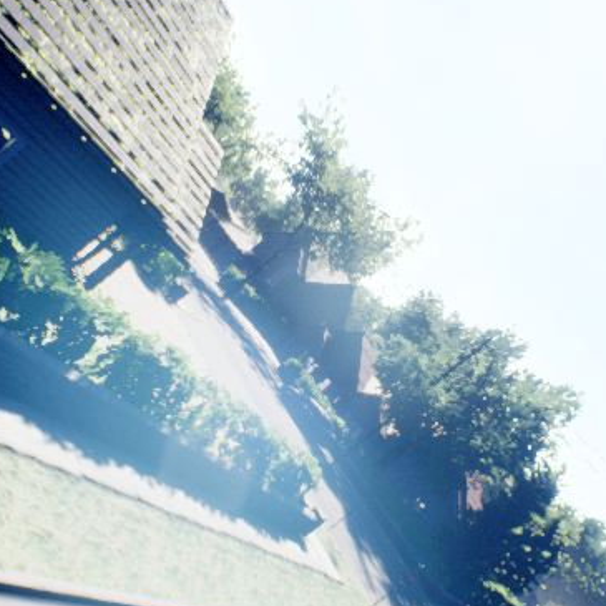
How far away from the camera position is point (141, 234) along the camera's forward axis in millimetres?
11880

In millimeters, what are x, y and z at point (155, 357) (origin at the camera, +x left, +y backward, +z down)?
(2777, -10010, 1078)

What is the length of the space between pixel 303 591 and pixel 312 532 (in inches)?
182

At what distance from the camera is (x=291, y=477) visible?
14431 mm

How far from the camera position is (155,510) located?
928 cm

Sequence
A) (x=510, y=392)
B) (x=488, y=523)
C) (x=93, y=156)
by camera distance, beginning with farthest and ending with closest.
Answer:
(x=510, y=392), (x=488, y=523), (x=93, y=156)

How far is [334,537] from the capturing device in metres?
19.5

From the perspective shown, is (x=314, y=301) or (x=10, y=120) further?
(x=314, y=301)

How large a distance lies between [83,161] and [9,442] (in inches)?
205

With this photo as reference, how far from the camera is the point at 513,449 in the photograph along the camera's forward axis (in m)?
33.0

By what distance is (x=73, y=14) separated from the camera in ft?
31.7

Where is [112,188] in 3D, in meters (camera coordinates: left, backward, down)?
(3.64, -10.46, -2.13)

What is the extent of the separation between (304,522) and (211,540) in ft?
18.8

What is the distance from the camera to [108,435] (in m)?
9.77

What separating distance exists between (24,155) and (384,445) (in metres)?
39.3

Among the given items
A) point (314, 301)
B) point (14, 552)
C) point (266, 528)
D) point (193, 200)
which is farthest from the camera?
point (314, 301)

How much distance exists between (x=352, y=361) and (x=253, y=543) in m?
38.7

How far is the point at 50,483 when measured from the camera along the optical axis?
7349mm

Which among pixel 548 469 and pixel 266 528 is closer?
pixel 266 528

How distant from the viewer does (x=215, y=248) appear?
2730 inches

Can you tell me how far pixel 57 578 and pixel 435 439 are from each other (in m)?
29.1

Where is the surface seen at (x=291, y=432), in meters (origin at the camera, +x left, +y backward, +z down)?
(0.59, -27.59, 6.95)

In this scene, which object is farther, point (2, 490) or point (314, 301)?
point (314, 301)
